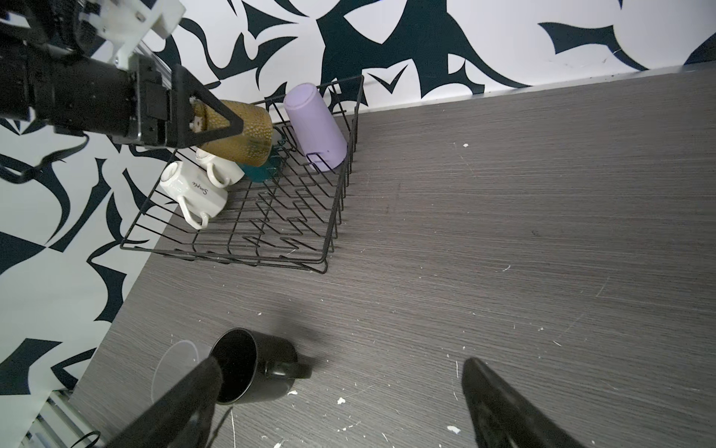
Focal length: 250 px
Work out how much farther the black-and-white patterned wall located at column 464, row 38 lies from the camera than the spot at pixel column 637, row 181 does. Report lengths in millimetres. A rough figure will do. 118
Work out how far the spot at pixel column 473, row 292 is from the camera's viewpoint. Report lengths in millimetres. A rough figure will do. 330
Where along the depth axis is the spot at pixel column 382, row 412, counting from the camera? Report lengths in millimetres. A rough figure will do. 310
Of the spot at pixel column 332, row 340 and the spot at pixel column 456, row 337, which one is farther from the camera? spot at pixel column 332, row 340
Guess how far the spot at pixel column 559, row 223 is from the lens. Report lengths in millimetres. A rough figure will do. 328
